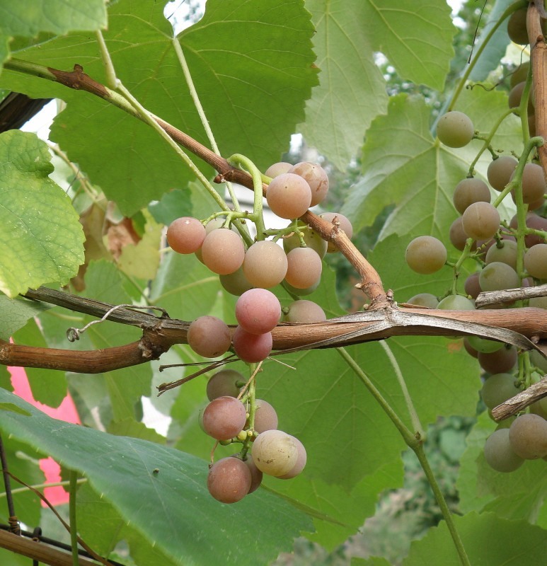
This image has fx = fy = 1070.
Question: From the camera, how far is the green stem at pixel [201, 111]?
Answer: about 19.4 inches

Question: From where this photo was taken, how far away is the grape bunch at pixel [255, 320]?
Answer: about 15.0 inches

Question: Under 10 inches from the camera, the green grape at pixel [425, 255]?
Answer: no

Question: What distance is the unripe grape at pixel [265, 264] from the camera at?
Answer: about 15.5 inches

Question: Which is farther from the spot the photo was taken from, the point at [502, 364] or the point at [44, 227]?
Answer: the point at [502, 364]

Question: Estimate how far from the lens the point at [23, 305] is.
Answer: about 18.1 inches

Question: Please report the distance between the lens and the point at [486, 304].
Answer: about 16.2 inches

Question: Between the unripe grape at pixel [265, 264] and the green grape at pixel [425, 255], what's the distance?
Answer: about 5.9 inches

